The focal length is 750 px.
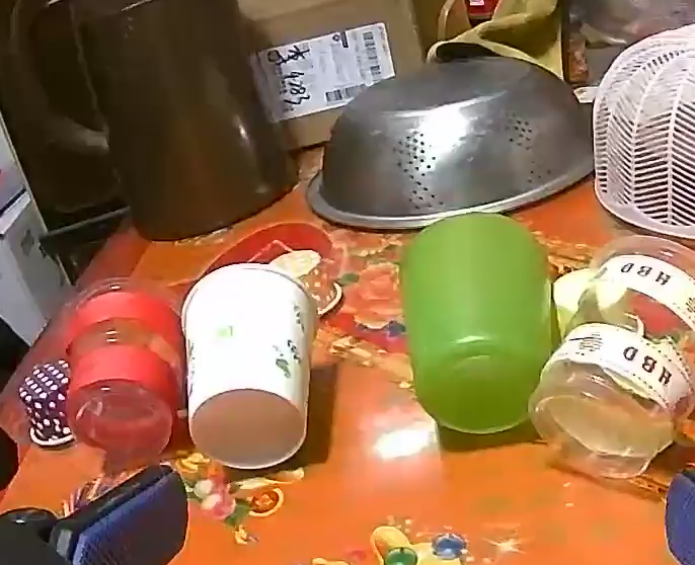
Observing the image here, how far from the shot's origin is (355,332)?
438 millimetres

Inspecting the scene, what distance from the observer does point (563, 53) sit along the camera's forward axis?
69.8 centimetres

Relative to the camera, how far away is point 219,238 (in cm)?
62.2

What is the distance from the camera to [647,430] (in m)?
0.259

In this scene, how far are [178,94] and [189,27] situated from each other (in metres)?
0.056

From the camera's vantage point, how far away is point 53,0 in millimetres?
589

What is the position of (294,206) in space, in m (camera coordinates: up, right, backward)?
(0.065, -0.046, -0.641)

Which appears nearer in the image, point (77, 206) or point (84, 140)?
point (84, 140)

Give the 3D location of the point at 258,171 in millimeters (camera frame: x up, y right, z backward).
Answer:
(96, -78, -652)

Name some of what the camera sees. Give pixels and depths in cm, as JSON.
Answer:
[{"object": "green cup", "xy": [479, 323], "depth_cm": 30.6}]

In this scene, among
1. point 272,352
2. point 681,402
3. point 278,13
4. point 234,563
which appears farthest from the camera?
point 278,13

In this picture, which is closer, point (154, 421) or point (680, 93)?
point (154, 421)

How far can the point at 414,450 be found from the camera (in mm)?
337

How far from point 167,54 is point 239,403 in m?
0.377

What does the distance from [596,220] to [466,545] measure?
0.273 m

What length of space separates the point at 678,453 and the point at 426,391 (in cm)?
11.0

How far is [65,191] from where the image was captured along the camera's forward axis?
1.335 meters

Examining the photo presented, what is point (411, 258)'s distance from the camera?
0.357 m
